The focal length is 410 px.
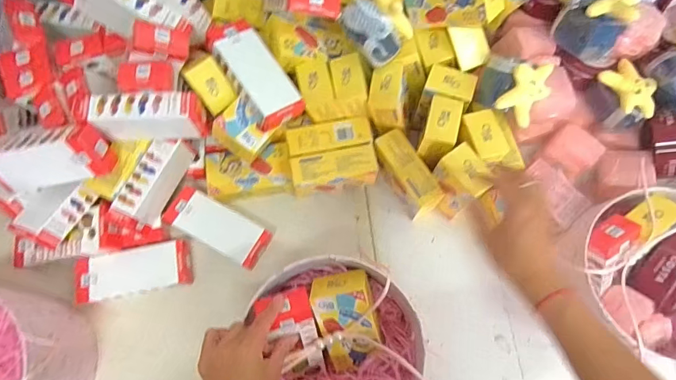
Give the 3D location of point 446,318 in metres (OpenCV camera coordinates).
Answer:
(0.170, 0.199, 0.634)

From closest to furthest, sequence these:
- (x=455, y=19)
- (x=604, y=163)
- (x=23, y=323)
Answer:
(x=23, y=323) < (x=455, y=19) < (x=604, y=163)

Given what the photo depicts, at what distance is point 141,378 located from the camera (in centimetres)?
61.5

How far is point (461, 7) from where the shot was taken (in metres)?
0.56

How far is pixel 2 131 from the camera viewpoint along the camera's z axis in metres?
0.61

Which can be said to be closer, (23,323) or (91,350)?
(23,323)

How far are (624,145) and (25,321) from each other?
0.91 metres

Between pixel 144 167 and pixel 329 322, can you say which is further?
pixel 144 167

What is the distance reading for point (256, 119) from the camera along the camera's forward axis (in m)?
0.60

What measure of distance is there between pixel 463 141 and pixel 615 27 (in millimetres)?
257

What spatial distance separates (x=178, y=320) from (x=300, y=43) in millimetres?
455

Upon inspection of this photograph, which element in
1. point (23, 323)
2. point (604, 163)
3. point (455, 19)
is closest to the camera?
point (23, 323)

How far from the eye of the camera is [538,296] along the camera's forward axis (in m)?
0.41

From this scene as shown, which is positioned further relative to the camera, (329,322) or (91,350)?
(91,350)

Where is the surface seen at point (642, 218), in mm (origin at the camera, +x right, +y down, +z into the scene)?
(413, 38, 547)

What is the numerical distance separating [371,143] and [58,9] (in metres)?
0.52

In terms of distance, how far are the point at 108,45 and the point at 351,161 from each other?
396mm

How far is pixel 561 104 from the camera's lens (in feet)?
2.12

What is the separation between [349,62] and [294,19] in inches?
3.97

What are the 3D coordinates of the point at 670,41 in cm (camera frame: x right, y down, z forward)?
(52.3, -23.3, 63.7)

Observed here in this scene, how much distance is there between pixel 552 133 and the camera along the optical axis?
2.202 feet

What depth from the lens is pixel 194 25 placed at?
60.5cm

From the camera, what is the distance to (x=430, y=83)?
0.62 meters
